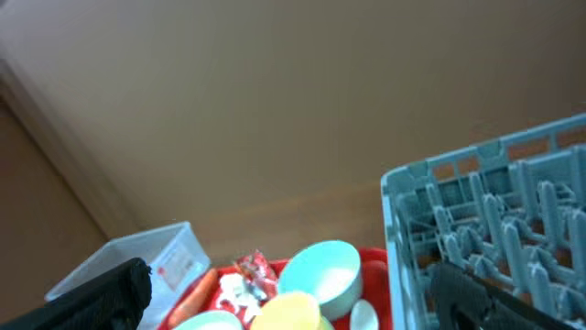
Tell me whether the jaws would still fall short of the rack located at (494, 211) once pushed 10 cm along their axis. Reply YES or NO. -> YES
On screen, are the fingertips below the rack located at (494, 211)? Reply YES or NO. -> YES
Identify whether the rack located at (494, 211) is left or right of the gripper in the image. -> right
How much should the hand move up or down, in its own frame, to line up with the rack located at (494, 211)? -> down by 11.2 cm
